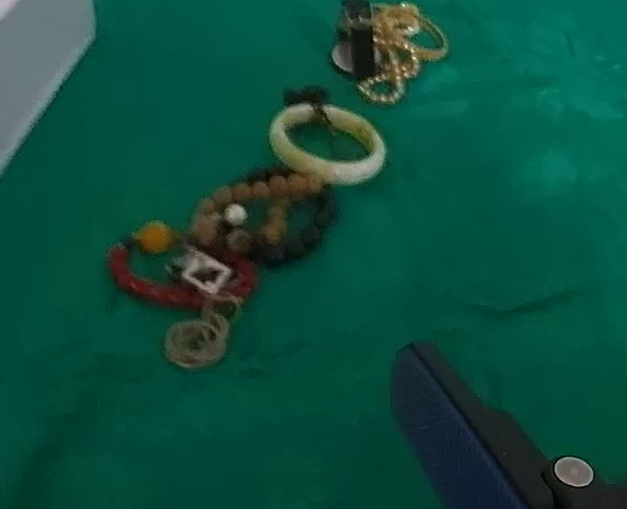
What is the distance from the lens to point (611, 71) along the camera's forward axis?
532 mm

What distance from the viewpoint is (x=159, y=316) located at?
0.981 ft

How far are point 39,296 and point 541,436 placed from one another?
0.930ft

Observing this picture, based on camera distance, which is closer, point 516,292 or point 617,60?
point 516,292

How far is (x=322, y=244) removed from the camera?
1.140 ft

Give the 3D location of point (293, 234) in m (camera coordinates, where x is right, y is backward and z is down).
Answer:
(-0.011, -0.344, -0.012)

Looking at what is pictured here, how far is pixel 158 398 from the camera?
26.8cm

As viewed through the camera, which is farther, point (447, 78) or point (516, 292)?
point (447, 78)

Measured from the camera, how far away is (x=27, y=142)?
14.01 inches

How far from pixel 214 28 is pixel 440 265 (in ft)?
0.923

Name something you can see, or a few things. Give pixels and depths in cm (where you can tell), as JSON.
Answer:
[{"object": "thin coiled chain", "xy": [197, 339]}, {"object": "green cloth", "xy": [478, 233], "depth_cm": 37.1}, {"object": "pale jade bangle", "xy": [326, 138]}, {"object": "red bead bracelet", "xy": [155, 280]}, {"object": "black watch", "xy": [354, 32], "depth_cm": 40.9}]

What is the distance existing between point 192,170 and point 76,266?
100mm

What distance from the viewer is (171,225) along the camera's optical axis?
0.336 meters

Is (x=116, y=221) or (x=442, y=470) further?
(x=116, y=221)

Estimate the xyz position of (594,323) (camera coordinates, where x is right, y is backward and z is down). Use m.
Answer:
(0.182, -0.344, 0.047)

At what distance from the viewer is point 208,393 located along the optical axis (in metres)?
0.275

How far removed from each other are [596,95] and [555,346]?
0.288 m

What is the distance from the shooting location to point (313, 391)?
0.937 feet
